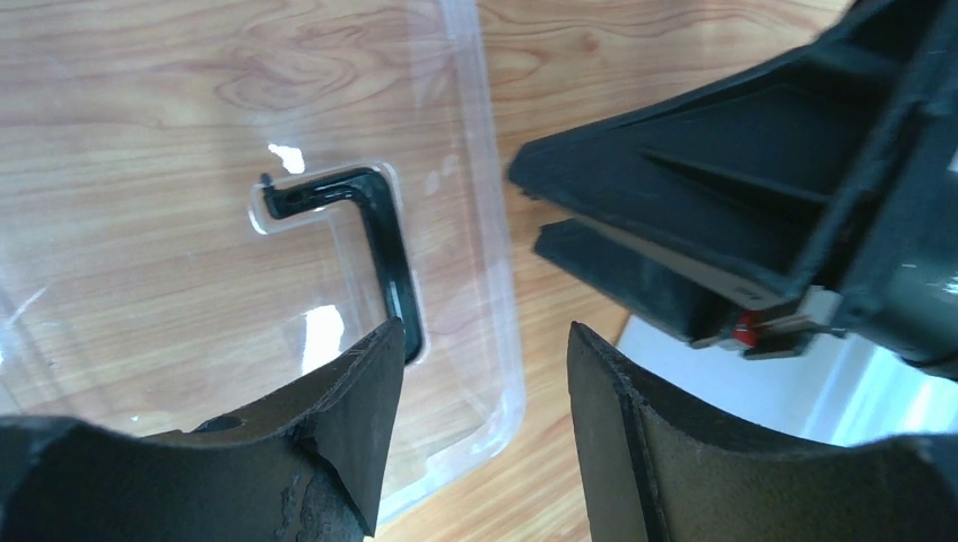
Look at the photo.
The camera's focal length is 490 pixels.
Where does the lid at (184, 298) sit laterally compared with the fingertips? Left 0.101 m.
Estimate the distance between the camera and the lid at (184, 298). Roughly 0.164 m.
